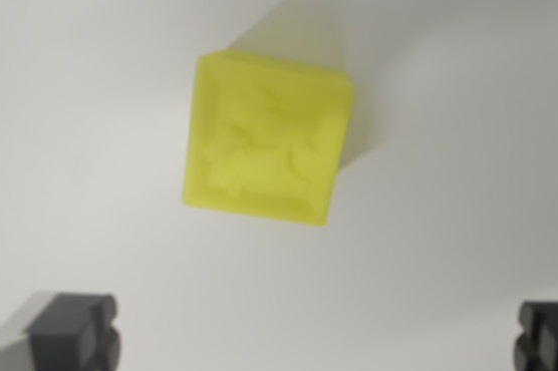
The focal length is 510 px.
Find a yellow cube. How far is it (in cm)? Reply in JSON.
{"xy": [270, 115], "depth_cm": 17.5}
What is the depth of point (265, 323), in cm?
25.8
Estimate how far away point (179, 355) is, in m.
0.26
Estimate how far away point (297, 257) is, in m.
0.25
